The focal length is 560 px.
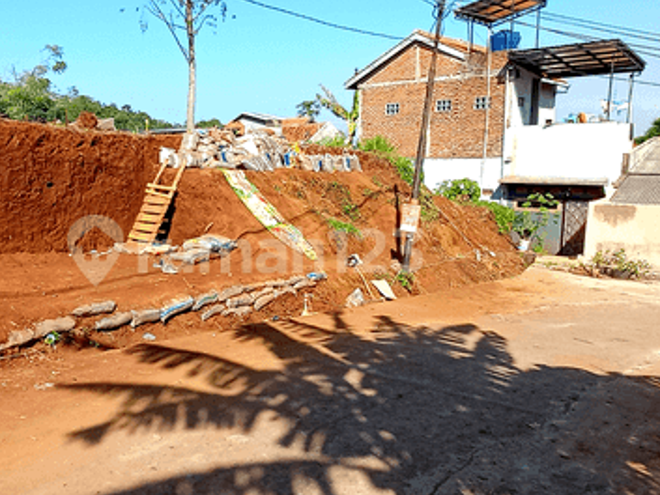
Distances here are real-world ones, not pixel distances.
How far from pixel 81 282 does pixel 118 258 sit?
5.48 ft

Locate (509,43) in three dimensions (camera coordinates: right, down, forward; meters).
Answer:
(6.98, -8.19, 23.83)

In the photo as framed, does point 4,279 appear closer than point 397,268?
Yes

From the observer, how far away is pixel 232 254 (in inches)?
412

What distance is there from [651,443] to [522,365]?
2.32m

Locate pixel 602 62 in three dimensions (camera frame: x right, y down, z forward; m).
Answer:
(10.12, -7.03, 23.09)

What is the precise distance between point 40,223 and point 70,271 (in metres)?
1.58

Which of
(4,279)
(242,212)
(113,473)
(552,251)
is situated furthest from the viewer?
(552,251)

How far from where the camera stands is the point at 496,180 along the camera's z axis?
2388 cm

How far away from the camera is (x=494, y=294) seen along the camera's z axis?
1347 cm

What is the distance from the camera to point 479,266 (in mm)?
15204

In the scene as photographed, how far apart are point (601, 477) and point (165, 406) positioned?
3824mm

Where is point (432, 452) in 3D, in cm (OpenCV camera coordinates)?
(85, 179, 502)

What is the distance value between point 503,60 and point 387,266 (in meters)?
14.5

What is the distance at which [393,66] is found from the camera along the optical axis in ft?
88.3

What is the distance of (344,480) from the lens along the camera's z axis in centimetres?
439

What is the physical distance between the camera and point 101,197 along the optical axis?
10750mm

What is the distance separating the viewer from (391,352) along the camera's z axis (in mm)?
8008

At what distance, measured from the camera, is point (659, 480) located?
4.87 meters

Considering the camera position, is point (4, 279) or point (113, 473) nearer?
point (113, 473)

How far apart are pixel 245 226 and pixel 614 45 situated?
15668 mm

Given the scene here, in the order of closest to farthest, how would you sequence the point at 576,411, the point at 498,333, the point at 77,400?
the point at 77,400 < the point at 576,411 < the point at 498,333
